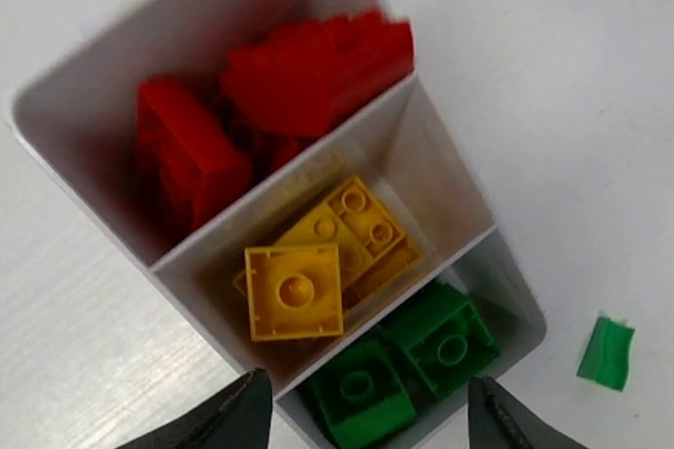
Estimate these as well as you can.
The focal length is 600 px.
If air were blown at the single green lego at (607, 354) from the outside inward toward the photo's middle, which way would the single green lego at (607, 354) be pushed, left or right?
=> left
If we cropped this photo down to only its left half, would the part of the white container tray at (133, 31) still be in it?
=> yes
